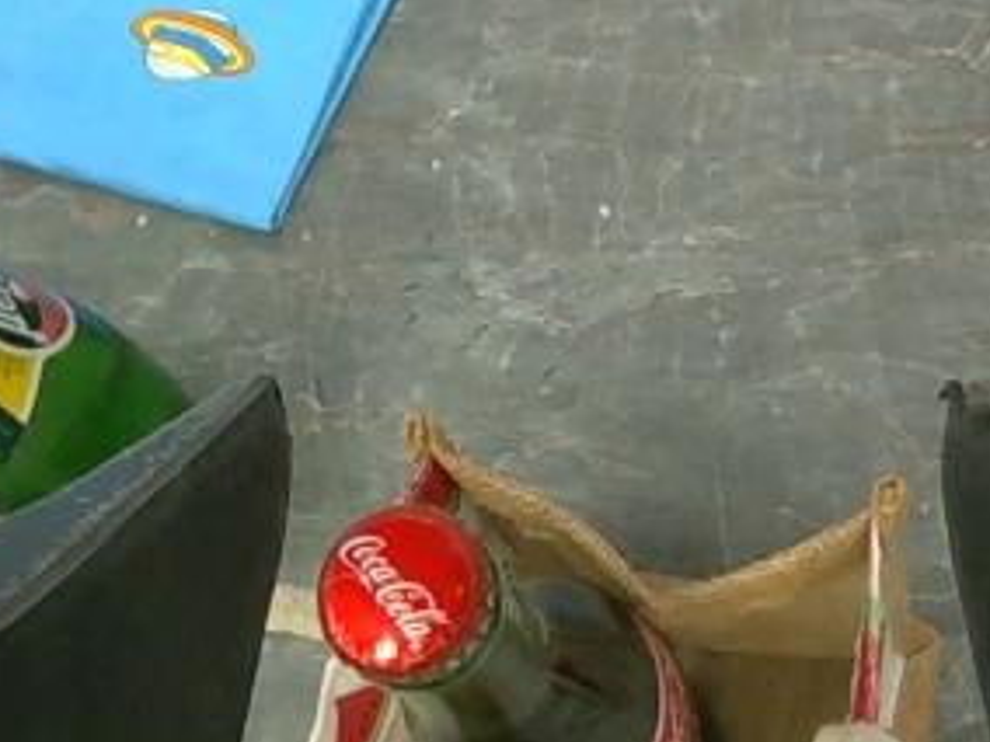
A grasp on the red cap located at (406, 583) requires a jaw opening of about 2.6cm.
